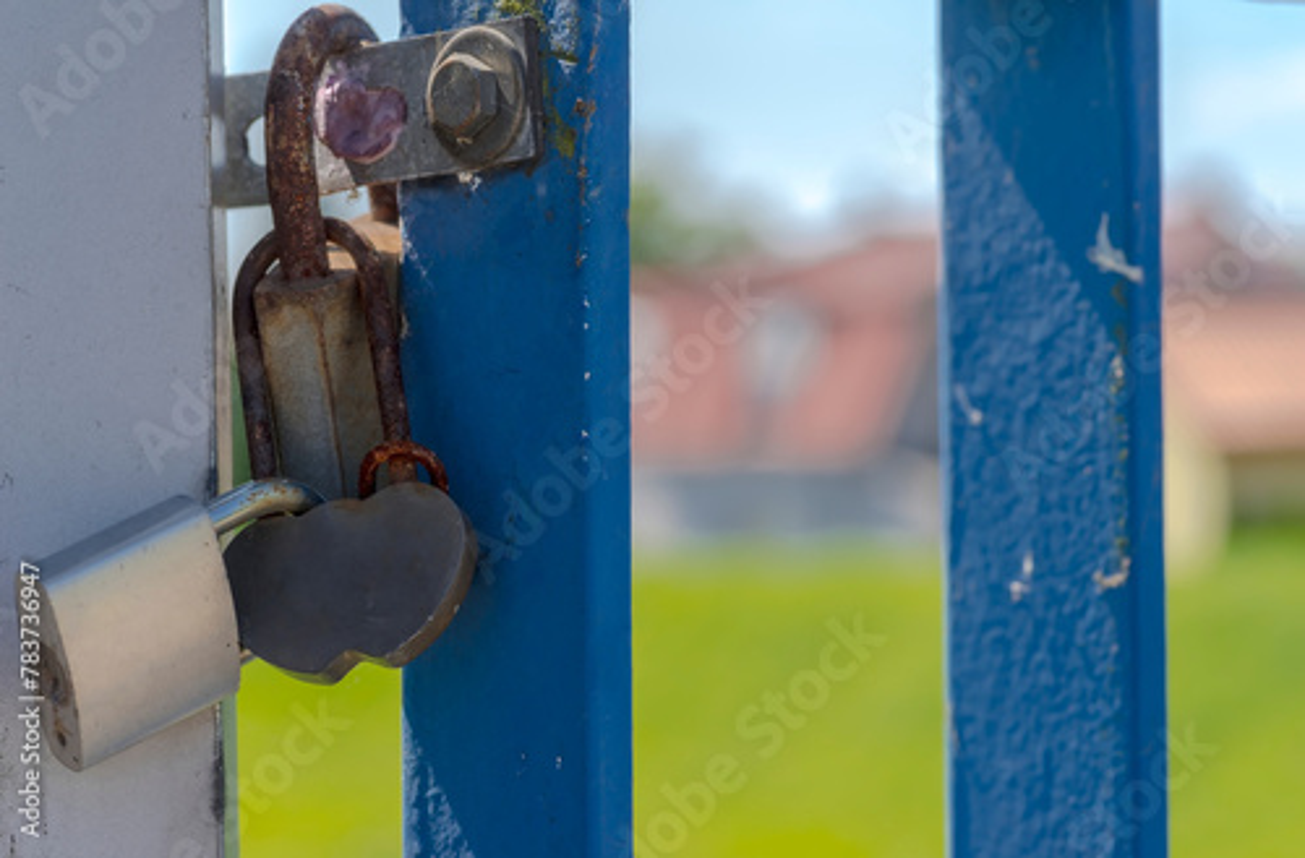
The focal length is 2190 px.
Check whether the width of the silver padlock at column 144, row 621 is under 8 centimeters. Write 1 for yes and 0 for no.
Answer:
1
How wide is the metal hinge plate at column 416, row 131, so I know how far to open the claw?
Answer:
2.5 centimeters
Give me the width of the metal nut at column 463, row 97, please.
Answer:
1.5 centimeters
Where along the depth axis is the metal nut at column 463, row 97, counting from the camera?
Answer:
38.8 centimeters
